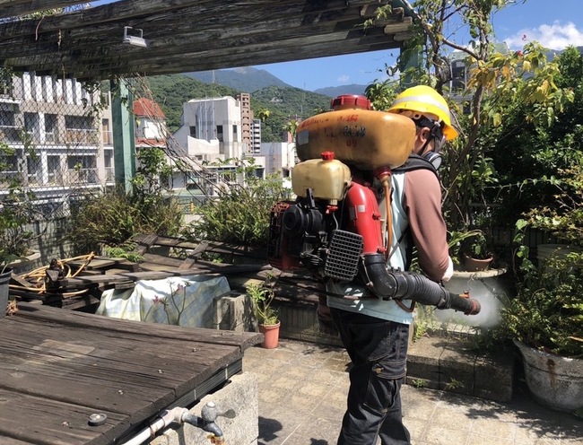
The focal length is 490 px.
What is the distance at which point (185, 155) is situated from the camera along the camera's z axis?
7.79 metres

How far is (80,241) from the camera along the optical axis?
6906mm

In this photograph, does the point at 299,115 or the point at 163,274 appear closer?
the point at 163,274

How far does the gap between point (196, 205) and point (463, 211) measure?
3.72 metres

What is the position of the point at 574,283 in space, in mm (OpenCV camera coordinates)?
(2003, 429, 3502)

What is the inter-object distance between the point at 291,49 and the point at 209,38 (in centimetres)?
115

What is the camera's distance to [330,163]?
2172 mm

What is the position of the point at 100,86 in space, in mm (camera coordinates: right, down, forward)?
(-2971, -2108, 7676)

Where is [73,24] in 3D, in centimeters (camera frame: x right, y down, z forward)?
(-230, -208, 521)

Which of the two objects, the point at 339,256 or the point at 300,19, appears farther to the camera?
the point at 300,19

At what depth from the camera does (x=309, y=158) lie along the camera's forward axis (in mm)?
2506

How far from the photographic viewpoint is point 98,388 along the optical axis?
2.07m

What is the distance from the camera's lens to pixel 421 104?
2.55m

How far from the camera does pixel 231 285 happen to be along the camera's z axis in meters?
5.28

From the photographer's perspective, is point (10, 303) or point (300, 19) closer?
point (10, 303)

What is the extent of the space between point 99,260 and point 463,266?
13.1 ft

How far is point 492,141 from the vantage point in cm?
476

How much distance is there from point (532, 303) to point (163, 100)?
733 cm

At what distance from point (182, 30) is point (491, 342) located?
422 centimetres

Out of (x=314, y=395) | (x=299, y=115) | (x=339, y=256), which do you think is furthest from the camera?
(x=299, y=115)

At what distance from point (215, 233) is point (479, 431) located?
12.8 ft

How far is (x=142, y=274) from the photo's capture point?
5.13 m

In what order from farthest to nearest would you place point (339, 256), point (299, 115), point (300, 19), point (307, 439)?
point (299, 115) → point (300, 19) → point (307, 439) → point (339, 256)
